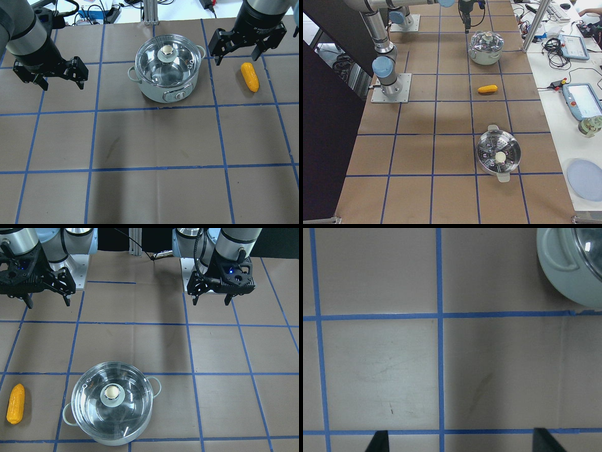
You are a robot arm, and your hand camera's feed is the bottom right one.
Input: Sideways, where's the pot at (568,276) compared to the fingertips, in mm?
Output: 179 mm to the right.
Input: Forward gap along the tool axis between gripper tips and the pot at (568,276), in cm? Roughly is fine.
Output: Approx. 21 cm.
